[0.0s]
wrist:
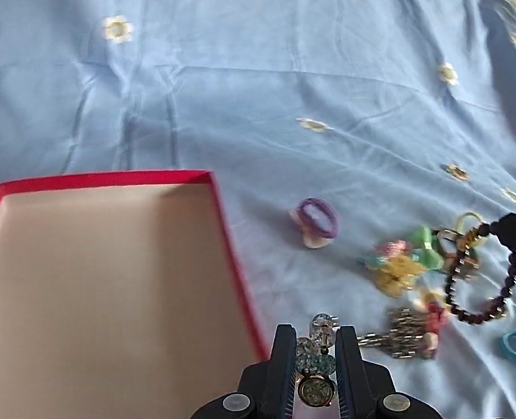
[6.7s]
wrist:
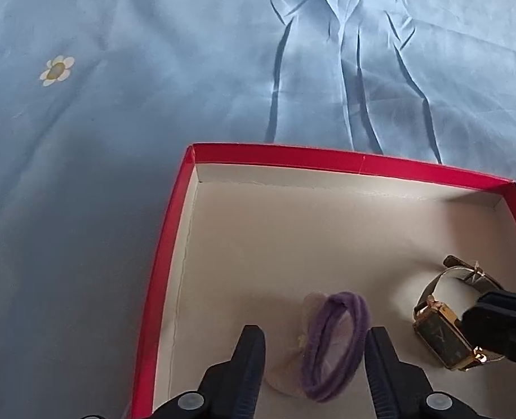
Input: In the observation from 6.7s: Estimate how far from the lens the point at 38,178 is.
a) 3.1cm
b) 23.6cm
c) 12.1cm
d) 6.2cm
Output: b
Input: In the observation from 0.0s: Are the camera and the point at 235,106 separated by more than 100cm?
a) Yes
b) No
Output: b
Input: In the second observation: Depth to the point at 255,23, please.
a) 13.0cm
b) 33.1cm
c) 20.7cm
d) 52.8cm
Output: b
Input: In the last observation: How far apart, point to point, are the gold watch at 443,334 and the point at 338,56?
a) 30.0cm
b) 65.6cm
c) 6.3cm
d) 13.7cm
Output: a
